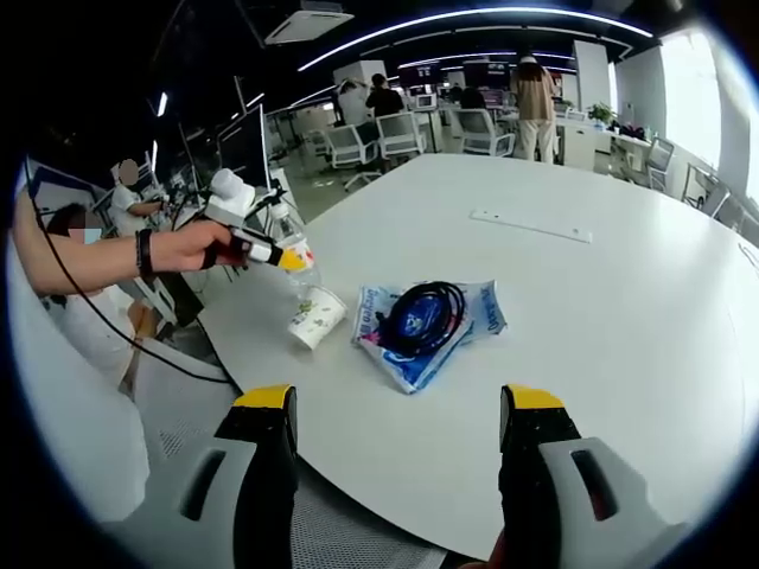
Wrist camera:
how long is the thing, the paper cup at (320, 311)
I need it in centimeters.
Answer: Estimated 8 centimeters.
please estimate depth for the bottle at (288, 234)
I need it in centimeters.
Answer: It's roughly 37 centimeters from the lens.
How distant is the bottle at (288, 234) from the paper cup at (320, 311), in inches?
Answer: My estimate is 5 inches.
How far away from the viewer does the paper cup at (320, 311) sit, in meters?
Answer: I'd say 0.34 meters.
